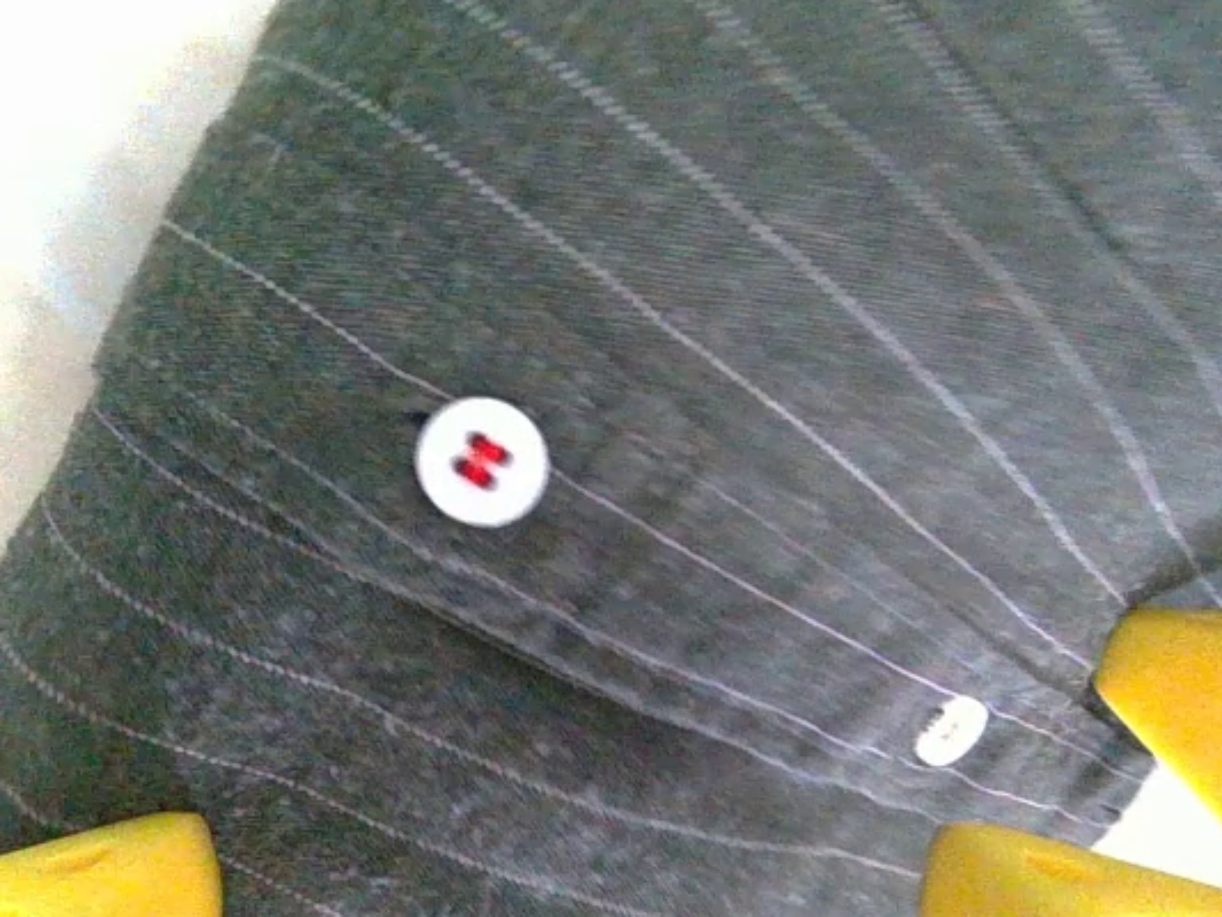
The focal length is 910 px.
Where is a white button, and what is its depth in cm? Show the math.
Pixel: (482, 468)
Endpoints: (416, 463), (549, 463)
Apparent size = 549 - 416 = 133 px
Physical size: about 1.3 cm
Distance = focal length * physical size / apparent size = 910 * 1.3 / 133 = 8.9 cm
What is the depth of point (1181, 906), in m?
0.071
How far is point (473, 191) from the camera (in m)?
0.082
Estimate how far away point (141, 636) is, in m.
0.088
